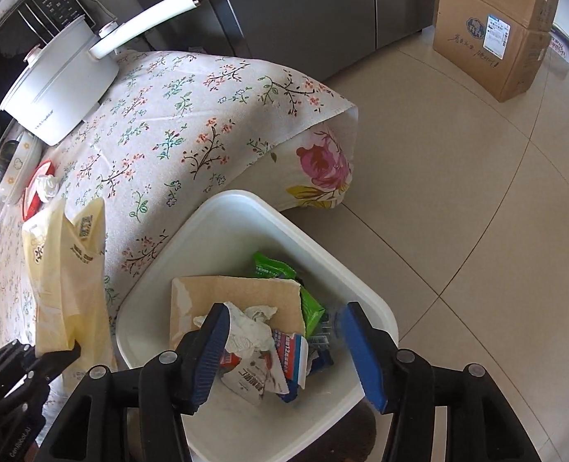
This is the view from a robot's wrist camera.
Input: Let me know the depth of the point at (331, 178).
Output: 32.8 centimeters.
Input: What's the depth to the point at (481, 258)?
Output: 39.5 centimeters.
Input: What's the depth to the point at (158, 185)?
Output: 20.1 centimeters.
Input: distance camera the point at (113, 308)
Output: 20.5 centimeters.
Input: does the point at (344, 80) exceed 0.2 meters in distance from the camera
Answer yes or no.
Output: Yes.
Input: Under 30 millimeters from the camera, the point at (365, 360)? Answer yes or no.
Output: No.
